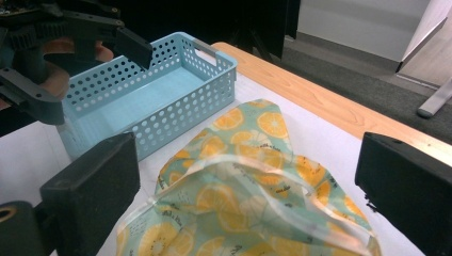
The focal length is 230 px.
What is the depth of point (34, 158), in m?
0.414
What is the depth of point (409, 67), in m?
1.456
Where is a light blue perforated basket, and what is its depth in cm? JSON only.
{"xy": [152, 102], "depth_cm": 48.5}
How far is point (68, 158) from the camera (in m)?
0.405
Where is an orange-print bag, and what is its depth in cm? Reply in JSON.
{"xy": [215, 186], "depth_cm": 18.8}
